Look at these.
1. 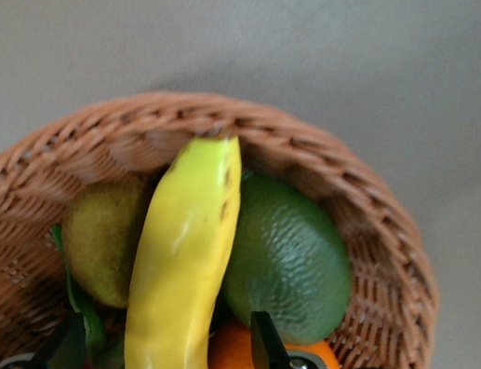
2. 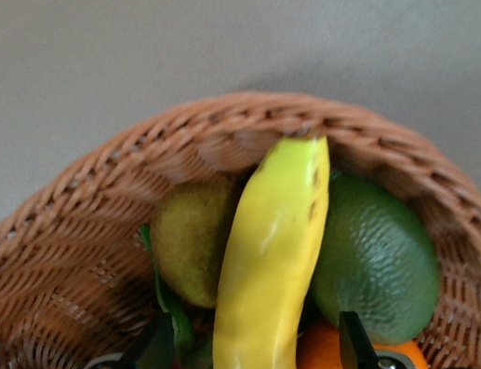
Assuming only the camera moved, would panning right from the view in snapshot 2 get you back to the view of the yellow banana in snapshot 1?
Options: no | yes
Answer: yes
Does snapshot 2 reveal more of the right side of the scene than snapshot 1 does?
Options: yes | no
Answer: no
